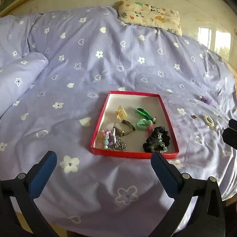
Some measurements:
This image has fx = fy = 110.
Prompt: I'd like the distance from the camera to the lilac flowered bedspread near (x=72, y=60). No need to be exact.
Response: 54 cm

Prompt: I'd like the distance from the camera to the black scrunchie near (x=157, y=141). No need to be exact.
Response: 27 cm

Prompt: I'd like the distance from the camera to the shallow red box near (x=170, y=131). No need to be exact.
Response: 29 cm

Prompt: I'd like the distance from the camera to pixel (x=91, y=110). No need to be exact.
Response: 37 cm

